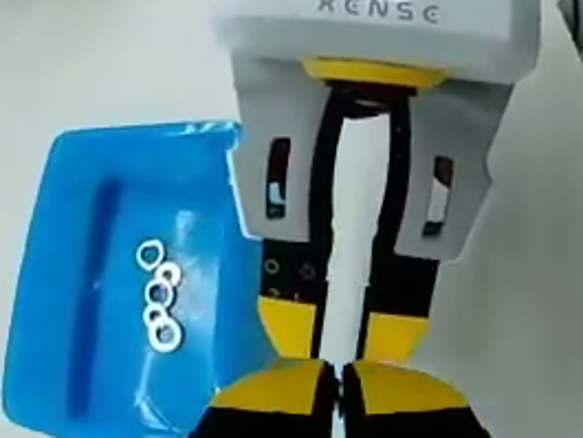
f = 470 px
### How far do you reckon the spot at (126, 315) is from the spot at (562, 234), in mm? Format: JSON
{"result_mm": 259}

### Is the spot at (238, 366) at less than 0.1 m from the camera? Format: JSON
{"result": false}

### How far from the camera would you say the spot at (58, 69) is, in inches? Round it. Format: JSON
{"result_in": 14}

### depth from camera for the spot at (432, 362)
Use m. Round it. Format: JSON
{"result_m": 0.23}

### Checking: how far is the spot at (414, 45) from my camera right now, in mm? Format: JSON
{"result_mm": 67}

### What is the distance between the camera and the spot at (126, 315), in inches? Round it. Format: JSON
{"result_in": 10}

